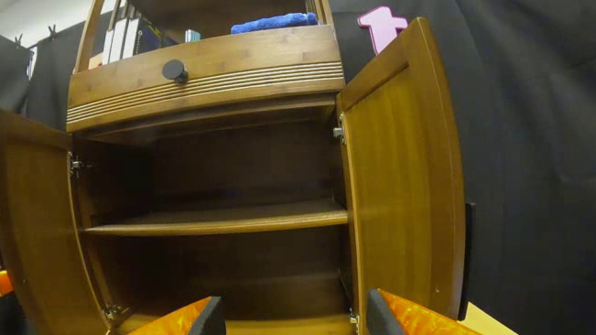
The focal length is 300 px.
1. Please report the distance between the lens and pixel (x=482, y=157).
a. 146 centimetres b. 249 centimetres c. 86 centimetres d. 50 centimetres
c
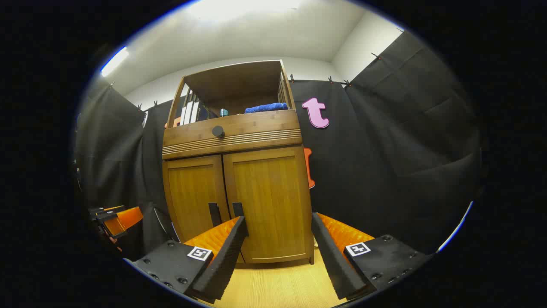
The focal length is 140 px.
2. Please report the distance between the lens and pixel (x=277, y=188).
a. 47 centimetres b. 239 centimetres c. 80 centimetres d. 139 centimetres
a
